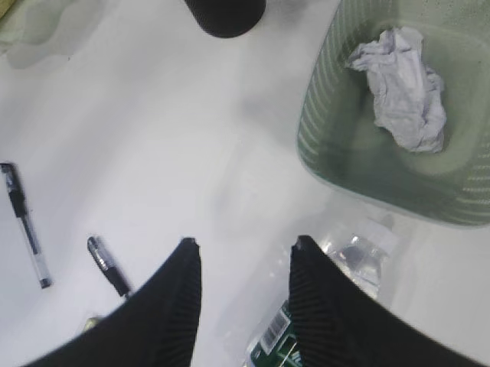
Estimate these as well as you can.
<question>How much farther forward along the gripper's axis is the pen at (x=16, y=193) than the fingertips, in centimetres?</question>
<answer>I'd say 27.5 centimetres.</answer>
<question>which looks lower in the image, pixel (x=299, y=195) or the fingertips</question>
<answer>In the image, the fingertips appear lower than pixel (x=299, y=195).</answer>
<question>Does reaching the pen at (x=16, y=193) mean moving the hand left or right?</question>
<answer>Should be left.</answer>
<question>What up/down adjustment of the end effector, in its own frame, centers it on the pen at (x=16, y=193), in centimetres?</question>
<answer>Go 12.3 centimetres down.</answer>
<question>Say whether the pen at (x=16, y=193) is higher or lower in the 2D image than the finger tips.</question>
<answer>The pen at (x=16, y=193) is higher in the 2D image.</answer>
